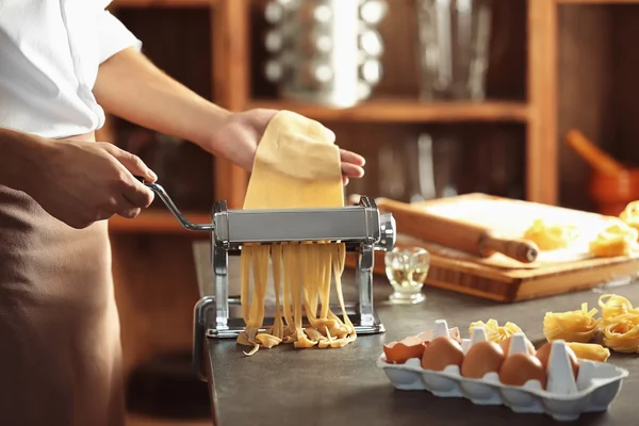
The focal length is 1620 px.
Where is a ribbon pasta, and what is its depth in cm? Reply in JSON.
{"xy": [295, 264], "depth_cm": 191.7}
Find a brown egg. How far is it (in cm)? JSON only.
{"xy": [522, 370], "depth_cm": 165.2}
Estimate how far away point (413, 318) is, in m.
2.043
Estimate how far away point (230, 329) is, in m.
1.935
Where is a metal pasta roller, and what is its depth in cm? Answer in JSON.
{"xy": [281, 230], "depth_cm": 186.8}
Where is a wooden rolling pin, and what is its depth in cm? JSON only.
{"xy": [456, 232], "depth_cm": 227.4}
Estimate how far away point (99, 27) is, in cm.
221.8
